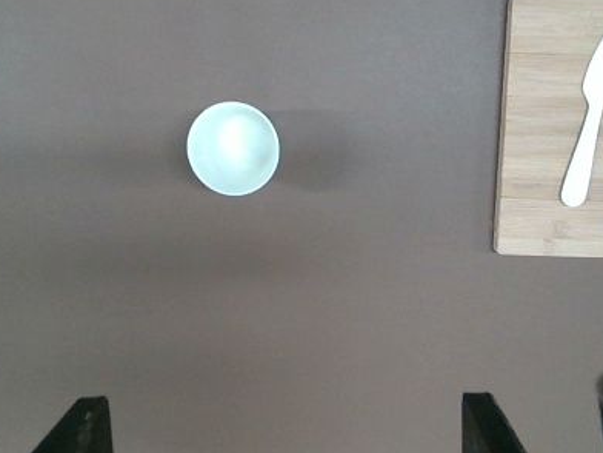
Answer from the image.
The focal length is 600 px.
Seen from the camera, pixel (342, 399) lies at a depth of 61.0cm.
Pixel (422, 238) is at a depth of 57.1cm.
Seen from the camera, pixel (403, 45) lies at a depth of 53.5cm.
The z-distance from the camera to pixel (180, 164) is 57.3cm.
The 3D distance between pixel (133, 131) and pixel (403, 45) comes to 26.8cm.
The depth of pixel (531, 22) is 51.1cm.
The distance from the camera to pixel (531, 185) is 54.1cm.
